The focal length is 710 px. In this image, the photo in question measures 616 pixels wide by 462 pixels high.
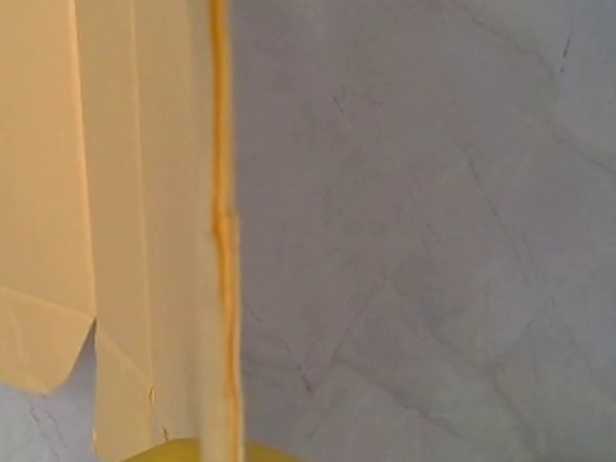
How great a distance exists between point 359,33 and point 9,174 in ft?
0.567

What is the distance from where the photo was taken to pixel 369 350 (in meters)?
0.312

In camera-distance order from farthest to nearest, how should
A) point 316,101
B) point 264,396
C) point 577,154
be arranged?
1. point 577,154
2. point 316,101
3. point 264,396

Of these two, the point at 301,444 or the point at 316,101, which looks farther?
the point at 316,101

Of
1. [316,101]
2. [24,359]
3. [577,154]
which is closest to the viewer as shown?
[24,359]

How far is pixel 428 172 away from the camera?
32.8cm

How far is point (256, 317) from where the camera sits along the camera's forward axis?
30.2cm

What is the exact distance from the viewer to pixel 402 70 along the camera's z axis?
1.091 ft

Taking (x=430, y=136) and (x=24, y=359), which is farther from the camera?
(x=430, y=136)

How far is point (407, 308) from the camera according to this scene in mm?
318

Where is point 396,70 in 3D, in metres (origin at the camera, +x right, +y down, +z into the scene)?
(0.040, -0.074, 0.332)

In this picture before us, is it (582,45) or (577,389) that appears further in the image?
(582,45)

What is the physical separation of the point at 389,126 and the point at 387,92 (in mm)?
16

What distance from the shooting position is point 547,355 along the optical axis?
329 mm

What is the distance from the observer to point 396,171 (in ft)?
1.067

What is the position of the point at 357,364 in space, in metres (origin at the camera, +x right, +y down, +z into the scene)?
(0.020, 0.057, 0.309)

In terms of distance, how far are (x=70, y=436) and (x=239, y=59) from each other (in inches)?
7.03

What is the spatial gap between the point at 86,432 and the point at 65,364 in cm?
3.7

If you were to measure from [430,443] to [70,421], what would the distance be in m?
0.152

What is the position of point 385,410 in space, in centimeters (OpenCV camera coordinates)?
(3.2, 7.7, 31.0)

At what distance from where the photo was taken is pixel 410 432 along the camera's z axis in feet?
1.019

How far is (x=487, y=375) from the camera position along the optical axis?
32.2 cm

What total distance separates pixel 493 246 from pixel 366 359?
78mm
